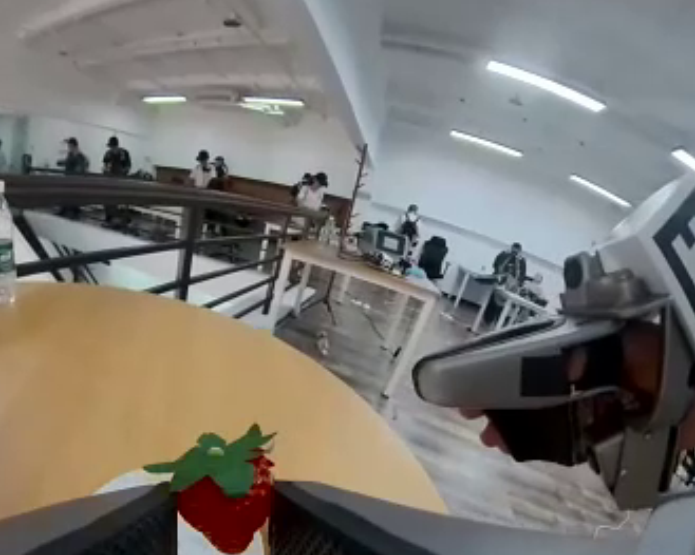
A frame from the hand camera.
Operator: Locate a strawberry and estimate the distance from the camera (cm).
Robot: x=229, y=496, 8.0 cm
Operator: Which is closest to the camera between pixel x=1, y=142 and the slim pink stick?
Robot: I can't spot any slim pink stick.
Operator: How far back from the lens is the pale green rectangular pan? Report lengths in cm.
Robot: I can't find the pale green rectangular pan in this picture.
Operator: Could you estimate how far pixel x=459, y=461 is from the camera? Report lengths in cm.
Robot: That's 180.5 cm.
